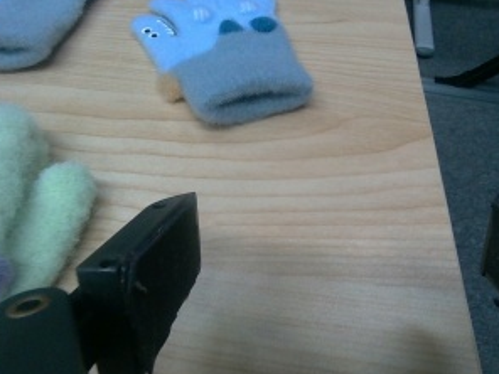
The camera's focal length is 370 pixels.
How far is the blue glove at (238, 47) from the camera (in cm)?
19.9
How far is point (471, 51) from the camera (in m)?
1.354
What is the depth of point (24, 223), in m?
0.112
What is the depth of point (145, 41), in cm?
19.4
